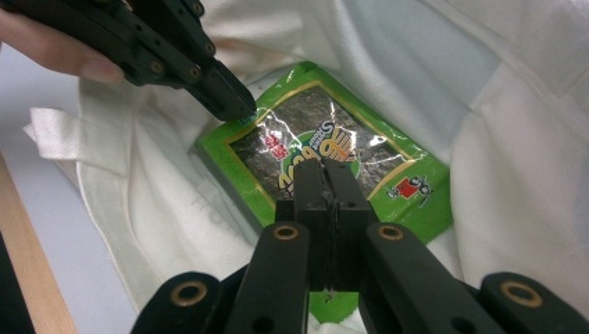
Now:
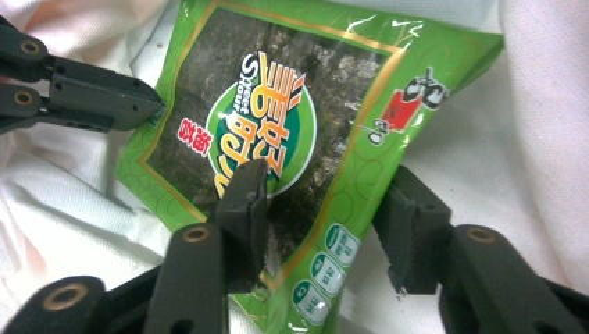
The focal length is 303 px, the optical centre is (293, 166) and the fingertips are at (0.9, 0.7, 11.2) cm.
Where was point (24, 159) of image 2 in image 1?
[150, 112]
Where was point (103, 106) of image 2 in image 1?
[226, 98]
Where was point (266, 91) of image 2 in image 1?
[333, 144]
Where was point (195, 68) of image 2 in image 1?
[288, 109]
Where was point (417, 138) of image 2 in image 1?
[413, 205]
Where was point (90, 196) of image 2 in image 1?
[182, 153]
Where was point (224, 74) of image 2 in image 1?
[307, 122]
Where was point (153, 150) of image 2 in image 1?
[237, 139]
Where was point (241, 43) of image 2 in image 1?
[324, 112]
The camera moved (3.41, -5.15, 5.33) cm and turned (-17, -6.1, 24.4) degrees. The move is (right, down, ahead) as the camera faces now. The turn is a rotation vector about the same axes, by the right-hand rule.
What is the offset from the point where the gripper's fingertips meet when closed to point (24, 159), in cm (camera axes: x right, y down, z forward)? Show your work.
Match in image 1: (150, 112)
Lens distortion: small
Without the rotation = (150, 112) rotated by (17, 6.1, -24.4) degrees = (150, 81)
Disparity in x = 150 - 24 = 126 px
Pixels from centre = 150 - 293 = -143 px
Depth = (focal length × move right - pixels from centre × move ahead) / disparity = (303 × 3.41 - (-143) × 5.33) / 126 = (1033.23 - (-762.19)) / 126 = 1795.42 / 126 = 14.2 cm
Right of the camera ≈ -12.8 cm
Down from the camera ≈ -0.3 cm
Offset = (right, down, depth) - fingertips = (-12.8, -0.3, 14.2) - (0.9, 0.7, 11.2) = (-13.7, -1.0, 3.0) cm
Would closing now pinch that exact spot? no
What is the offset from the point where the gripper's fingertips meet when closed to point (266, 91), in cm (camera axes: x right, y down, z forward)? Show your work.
Match in image 1: (333, 144)
Lens distortion: small
Without the rotation = (333, 144) rotated by (17, 6.1, -24.4) degrees = (336, 26)
Disparity in x = 336 - 266 = 70 px
Pixels from centre = 336 - 293 = 43 px
Depth = (focal length × move right - pixels from centre × move ahead) / disparity = (303 × 3.41 - 43 × 5.33) / 70 = (1033.23 - 229.19) / 70 = 804.04 / 70 = 11.5 cm
Right of the camera = (x - centre x) × depth / focal length = (266 - 293) × 11.5 / 303 = -1.0 cm
Down from the camera = (y - centre y) × depth / focal length = (91 - 166) × 11.5 / 303 = -2.8 cm
Offset = (right, down, depth) - fingertips = (-1.0, -2.8, 11.5) - (0.9, 0.7, 11.2) = (-1.9, -3.5, 0.3) cm
Would closing now pinch that exact spot? no
